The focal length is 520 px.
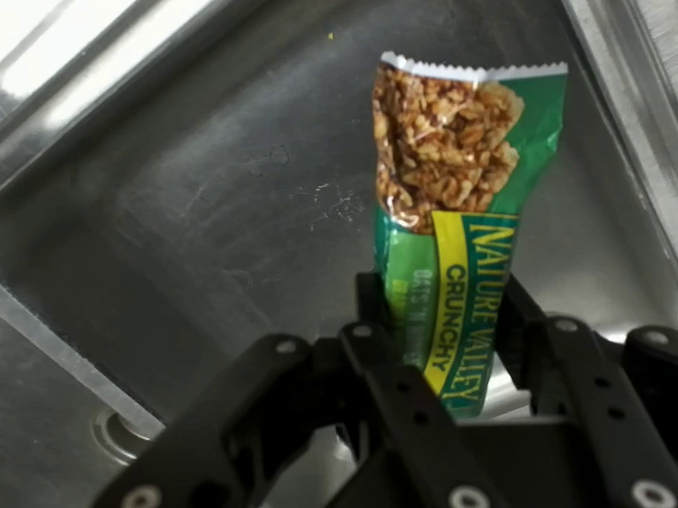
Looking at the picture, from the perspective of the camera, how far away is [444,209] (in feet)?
0.432

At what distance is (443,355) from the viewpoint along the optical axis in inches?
5.93

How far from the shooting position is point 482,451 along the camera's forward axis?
0.088m

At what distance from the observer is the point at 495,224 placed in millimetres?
133

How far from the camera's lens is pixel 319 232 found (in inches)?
17.37

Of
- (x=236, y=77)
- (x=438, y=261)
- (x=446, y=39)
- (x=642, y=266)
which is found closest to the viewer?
(x=438, y=261)

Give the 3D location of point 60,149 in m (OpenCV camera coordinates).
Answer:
(-0.164, -0.062, 0.302)

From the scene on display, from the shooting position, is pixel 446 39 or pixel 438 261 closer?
pixel 438 261

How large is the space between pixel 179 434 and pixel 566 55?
0.241 m

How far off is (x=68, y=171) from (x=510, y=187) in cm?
36.1

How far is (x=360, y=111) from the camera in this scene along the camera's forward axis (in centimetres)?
38.2

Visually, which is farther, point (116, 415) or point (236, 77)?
point (116, 415)

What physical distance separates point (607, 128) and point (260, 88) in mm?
234

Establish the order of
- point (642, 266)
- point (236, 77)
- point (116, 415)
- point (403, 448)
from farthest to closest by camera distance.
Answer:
point (116, 415) > point (642, 266) > point (236, 77) > point (403, 448)

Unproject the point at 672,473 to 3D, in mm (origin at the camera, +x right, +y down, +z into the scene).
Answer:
(48, 32, 74)

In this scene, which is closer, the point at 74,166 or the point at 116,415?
the point at 74,166

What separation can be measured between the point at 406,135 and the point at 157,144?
0.324 metres

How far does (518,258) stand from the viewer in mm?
442

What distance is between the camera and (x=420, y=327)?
14.6 cm

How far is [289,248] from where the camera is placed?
0.451 meters

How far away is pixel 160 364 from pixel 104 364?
52 mm

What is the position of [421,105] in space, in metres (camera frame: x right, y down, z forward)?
(0.020, -0.036, 0.123)

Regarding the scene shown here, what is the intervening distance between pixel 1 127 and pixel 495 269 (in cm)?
26.4
